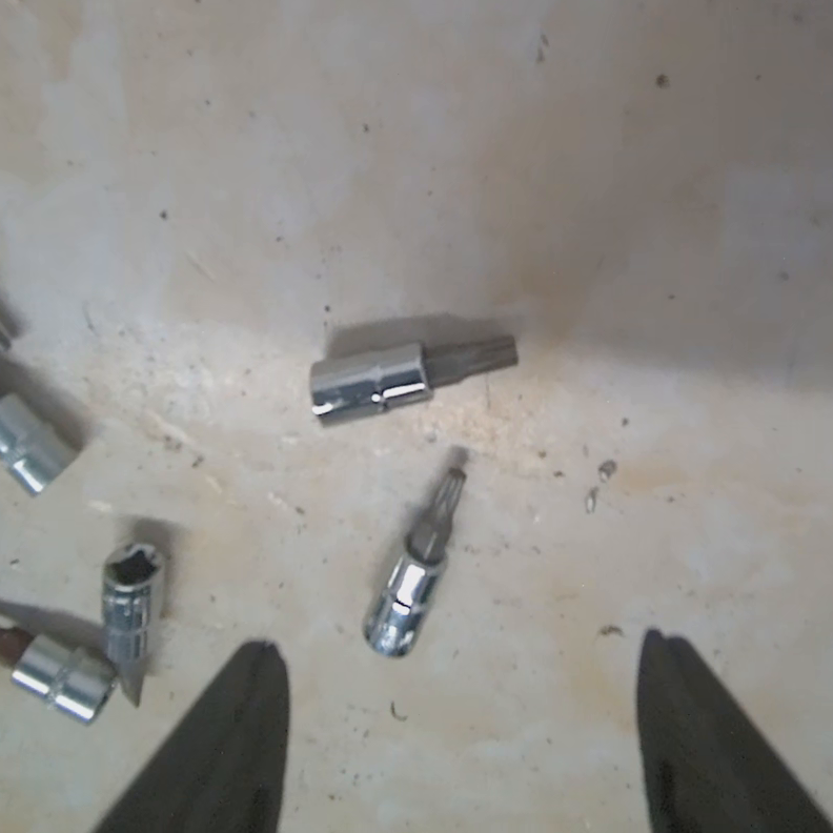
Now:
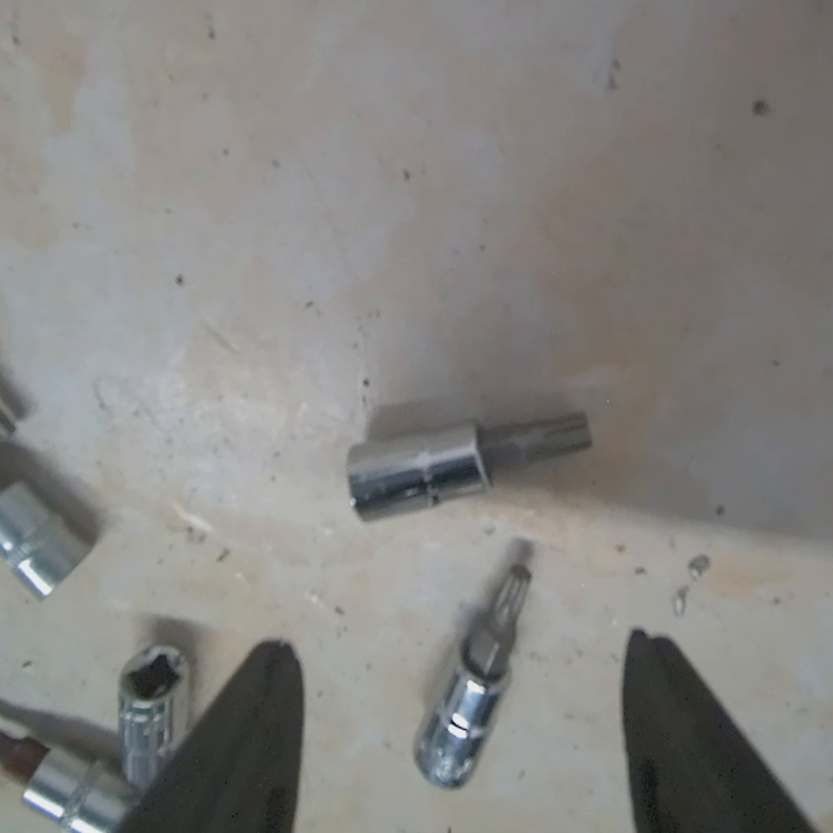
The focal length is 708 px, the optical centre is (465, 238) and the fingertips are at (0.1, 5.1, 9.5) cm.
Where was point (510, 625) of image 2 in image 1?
[447, 519]
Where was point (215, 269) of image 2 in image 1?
[195, 206]
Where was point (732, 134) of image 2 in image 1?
[639, 102]
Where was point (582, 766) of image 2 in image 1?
[507, 645]
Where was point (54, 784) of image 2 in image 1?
[39, 665]
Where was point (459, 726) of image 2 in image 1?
[402, 603]
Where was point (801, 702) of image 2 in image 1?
[690, 585]
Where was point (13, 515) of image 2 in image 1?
[7, 422]
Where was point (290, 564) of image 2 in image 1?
[257, 469]
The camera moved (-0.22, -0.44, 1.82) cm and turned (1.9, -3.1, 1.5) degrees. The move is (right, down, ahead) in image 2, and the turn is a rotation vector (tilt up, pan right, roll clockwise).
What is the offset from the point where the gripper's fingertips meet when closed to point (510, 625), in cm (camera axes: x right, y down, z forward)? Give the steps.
Same point in image 1: (447, 519)
Lens distortion: small
With the camera's turn undone = (447, 519) rotated by (-1.9, 3.1, -1.5) degrees = (493, 547)
Shift in y = 547 - 625 = -78 px
Pixels from centre = 547 - 238 = 309 px
Depth = (focal length * move down - pixels from centre * move ahead) / shift = (708 * (-0.44) - 309 * 1.82) / (-78) = (-311.52 - 562.38) / (-78) = -873.9 / (-78) = 11.2 cm
Right of the camera ~ 0.7 cm
Down from the camera ~ 5.7 cm
From the fingertips = (right, down, depth) - fingertips = (0.7, 5.7, 11.2) - (0.1, 5.1, 9.5) = (0.6, 0.6, 1.7) cm
Is that point where the fingertips would close? maybe
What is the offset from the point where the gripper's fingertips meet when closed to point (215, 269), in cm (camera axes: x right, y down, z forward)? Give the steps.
Same point in image 1: (195, 206)
Lens distortion: small, but non-square pixels can throw off triangulation
Depth ~ 11.1 cm
Right of the camera = (x - centre x) * depth / focal length = (215 - 465) * 11.1 / 708 = -3.9 cm
Down from the camera = (y - centre y) * depth / focal length = (269 - 238) * 11.1 / 708 = 0.5 cm
From the fingertips = (right, down, depth) - fingertips = (-3.9, 0.5, 11.1) - (0.1, 5.1, 9.5) = (-4.0, -4.6, 1.6) cm
Is that point where the fingertips would close? no
